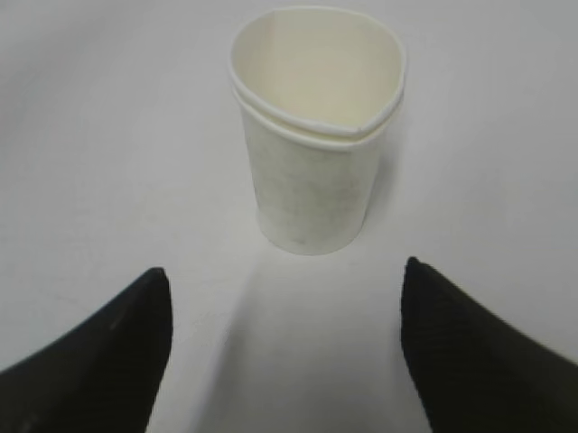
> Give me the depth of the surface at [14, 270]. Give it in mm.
208 mm
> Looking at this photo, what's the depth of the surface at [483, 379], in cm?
8.2 cm
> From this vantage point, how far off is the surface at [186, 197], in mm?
236 mm
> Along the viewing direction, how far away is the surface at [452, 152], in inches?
10.1 in
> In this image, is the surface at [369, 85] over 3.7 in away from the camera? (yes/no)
Yes
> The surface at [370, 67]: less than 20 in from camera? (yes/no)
Yes
